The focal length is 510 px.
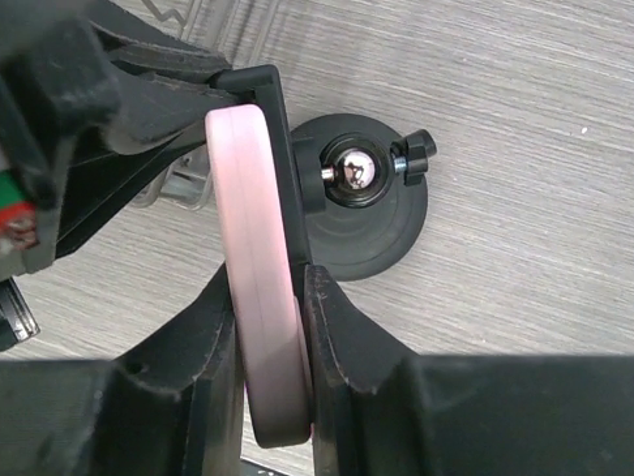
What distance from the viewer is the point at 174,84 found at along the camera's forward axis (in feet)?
0.41

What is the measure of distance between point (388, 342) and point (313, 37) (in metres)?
0.31

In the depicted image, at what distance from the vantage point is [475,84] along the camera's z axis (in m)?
0.35

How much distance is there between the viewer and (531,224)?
35.1 centimetres

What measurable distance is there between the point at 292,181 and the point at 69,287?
0.28m

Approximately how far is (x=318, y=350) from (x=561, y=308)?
1.013ft

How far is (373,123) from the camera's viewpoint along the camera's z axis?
1.136 ft

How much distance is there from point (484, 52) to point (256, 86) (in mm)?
246

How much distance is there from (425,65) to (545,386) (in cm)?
34.7

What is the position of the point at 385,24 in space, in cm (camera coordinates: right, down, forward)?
(4.7, -14.9, 35.1)

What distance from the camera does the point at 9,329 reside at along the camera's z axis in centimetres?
11.9

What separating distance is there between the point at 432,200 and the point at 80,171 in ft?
0.88

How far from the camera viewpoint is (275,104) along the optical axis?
159 mm

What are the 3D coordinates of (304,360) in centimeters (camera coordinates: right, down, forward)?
(-0.3, 2.4, 10.3)

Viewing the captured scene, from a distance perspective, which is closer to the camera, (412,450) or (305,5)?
(412,450)

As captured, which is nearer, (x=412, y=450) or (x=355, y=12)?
(x=412, y=450)

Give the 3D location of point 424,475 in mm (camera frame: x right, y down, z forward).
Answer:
(9, 19, 42)

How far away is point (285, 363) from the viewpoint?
10.1 cm

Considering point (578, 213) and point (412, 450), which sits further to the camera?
point (578, 213)

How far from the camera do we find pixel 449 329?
1.166 ft

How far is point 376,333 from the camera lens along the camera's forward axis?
95 millimetres
